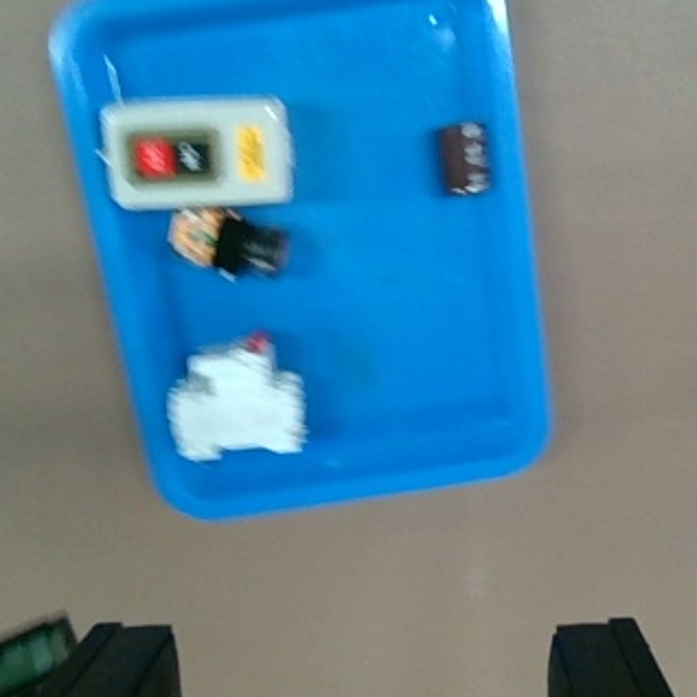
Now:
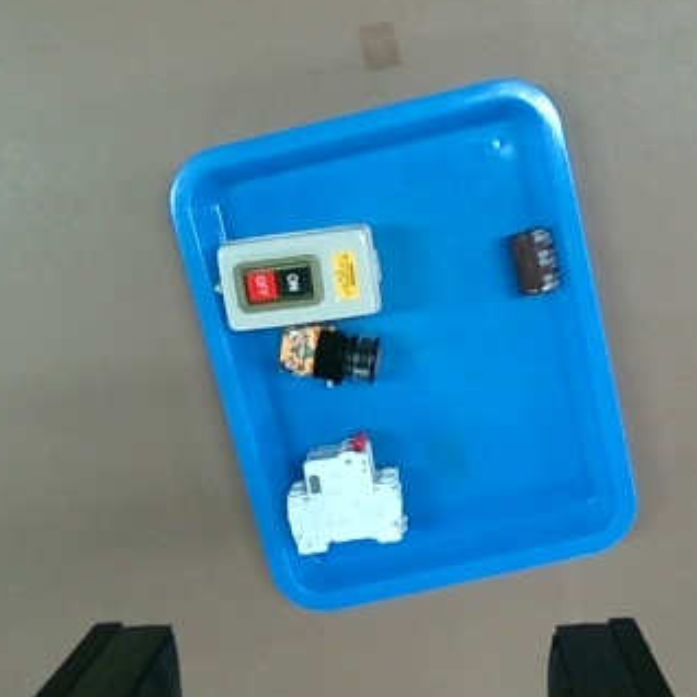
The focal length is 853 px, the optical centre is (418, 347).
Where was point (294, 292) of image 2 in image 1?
[191, 169]
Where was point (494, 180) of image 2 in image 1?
[426, 63]
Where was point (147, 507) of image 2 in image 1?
[19, 398]
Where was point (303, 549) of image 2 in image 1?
[190, 454]
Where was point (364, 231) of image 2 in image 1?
[275, 106]
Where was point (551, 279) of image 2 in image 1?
[480, 180]
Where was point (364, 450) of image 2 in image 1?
[262, 351]
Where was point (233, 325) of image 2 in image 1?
[120, 200]
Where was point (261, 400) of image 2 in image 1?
[150, 287]
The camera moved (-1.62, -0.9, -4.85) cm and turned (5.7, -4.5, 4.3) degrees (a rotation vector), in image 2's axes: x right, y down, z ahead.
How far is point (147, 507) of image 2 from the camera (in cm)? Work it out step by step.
Same point in image 1: (19, 398)
Lens distortion: small
With the camera's turn undone = (19, 398) rotated by (-5.7, 4.5, -4.3) degrees = (101, 508)
Shift in x = 101 - 147 = -46 px
Pixels from centre = 101 - 418 = -317 px
Depth = (focal length * move right - pixels from centre * move ahead) / shift = (853 * (-1.62) - (-317) * (-4.85)) / (-46) = (-1381.86 - 1537.45) / (-46) = -2919.31 / (-46) = 63.5 cm
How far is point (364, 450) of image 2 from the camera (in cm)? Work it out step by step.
Same point in image 1: (262, 351)
Lens distortion: small
With the camera's turn undone = (262, 351) rotated by (-5.7, 4.5, -4.3) degrees = (334, 445)
Shift in x = 334 - 364 = -30 px
Pixels from centre = 334 - 418 = -84 px
Depth = (focal length * move right - pixels from centre * move ahead) / shift = (853 * (-1.62) - (-84) * (-4.85)) / (-30) = (-1381.86 - 407.4) / (-30) = -1789.26 / (-30) = 59.6 cm
